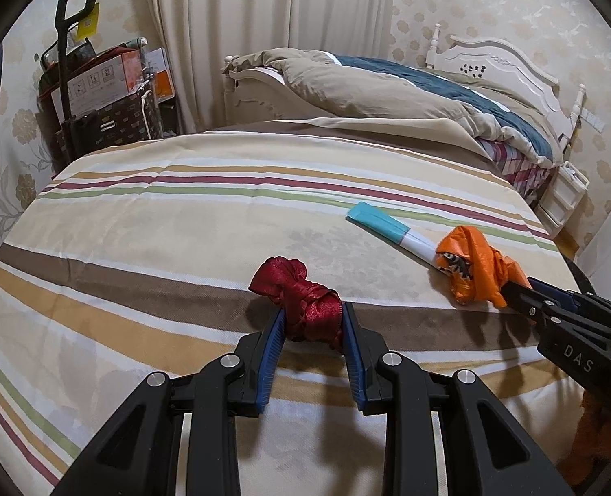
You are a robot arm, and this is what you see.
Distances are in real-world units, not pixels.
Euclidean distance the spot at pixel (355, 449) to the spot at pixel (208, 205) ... 206 millimetres
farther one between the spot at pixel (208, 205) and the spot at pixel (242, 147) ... the spot at pixel (242, 147)
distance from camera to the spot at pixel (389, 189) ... 234 millimetres
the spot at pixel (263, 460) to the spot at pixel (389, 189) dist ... 241 millimetres
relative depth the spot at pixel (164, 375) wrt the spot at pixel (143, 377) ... -41 millimetres
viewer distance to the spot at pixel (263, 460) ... 84 millimetres
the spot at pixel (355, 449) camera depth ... 89 millimetres
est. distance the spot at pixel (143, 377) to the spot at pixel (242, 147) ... 262 millimetres
